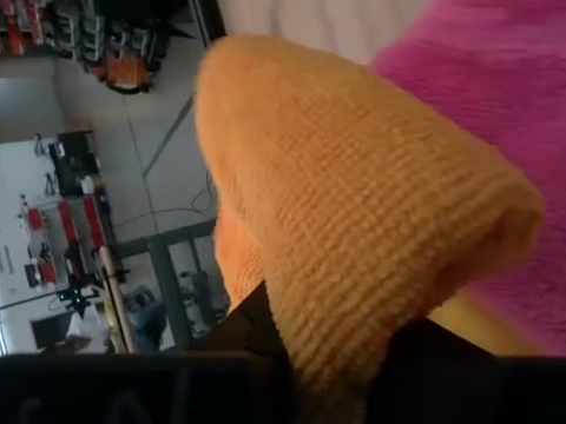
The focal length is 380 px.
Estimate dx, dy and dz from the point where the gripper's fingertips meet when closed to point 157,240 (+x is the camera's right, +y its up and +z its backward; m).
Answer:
(-0.713, -0.142, -2.025)

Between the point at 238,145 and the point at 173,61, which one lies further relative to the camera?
the point at 173,61

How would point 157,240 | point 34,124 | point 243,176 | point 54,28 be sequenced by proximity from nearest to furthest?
1. point 243,176
2. point 157,240
3. point 54,28
4. point 34,124

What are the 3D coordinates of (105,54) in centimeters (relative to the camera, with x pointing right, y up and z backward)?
(-129.3, 114.7, -277.6)

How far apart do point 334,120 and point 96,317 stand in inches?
101.60

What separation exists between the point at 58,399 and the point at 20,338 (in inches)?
212.52

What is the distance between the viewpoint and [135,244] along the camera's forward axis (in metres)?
2.32

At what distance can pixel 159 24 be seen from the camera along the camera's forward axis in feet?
6.68

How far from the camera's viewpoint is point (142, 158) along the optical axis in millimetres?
3951

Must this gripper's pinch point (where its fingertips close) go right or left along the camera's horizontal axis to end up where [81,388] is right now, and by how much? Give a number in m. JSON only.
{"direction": "left", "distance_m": 0.029}

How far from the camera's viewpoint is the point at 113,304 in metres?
2.07

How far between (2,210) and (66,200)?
678 millimetres

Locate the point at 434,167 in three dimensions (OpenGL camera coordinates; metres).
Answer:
(0.027, 0.008, -0.068)

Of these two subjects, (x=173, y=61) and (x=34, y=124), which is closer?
(x=173, y=61)

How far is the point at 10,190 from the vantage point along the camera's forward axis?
4557mm

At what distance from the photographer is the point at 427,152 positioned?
0.07m

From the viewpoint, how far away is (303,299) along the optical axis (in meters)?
0.07

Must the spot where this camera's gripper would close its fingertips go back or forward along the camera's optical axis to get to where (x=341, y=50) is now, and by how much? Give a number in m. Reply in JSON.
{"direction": "forward", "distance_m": 0.121}

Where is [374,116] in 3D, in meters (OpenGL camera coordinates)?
(0.019, 0.020, -0.078)

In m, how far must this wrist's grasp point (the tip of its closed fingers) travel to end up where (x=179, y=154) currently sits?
3.08

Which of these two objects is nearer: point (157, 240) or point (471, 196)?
point (471, 196)

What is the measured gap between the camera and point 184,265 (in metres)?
2.46

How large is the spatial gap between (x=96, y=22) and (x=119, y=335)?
6.235 ft

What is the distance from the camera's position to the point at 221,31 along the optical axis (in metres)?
0.36

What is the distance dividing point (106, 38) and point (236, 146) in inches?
117.68

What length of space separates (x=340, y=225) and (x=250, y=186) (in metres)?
0.03

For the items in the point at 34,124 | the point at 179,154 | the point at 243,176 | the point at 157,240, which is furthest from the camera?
the point at 34,124
